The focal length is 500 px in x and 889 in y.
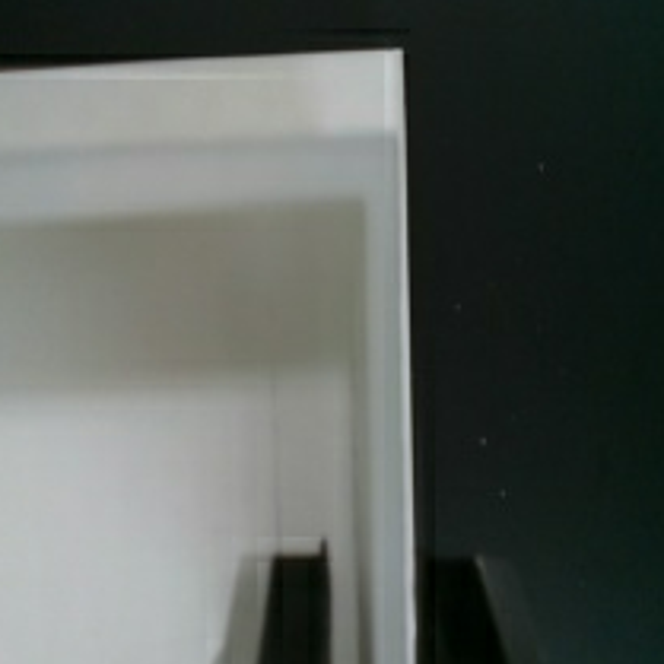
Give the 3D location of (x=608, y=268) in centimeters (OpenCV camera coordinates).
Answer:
(10.3, -1.3, 18.7)

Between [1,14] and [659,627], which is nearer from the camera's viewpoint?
[1,14]

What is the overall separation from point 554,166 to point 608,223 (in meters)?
0.024

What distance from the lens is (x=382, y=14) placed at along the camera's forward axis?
17.6 cm

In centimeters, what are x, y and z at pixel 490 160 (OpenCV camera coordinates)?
(5.8, -3.5, 18.2)

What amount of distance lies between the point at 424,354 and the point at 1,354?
5.19 inches

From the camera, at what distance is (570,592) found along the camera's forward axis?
19.3 centimetres

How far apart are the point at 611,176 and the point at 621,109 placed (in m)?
0.014

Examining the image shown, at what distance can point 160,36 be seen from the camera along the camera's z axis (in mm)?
170

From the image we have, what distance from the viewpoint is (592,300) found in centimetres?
18.7

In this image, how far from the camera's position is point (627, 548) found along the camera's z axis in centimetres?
19.4

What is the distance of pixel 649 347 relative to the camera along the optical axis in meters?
0.190

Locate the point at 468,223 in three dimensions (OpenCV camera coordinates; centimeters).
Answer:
(5.0, -2.2, 18.3)

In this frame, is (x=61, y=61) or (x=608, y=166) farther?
(x=608, y=166)

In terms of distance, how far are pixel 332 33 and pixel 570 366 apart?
0.112 meters

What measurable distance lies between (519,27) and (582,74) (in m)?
0.026

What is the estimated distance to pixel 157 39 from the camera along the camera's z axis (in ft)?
0.557

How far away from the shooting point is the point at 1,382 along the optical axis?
5.47 inches

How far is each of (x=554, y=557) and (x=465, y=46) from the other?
113mm

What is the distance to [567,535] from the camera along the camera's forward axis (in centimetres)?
19.2
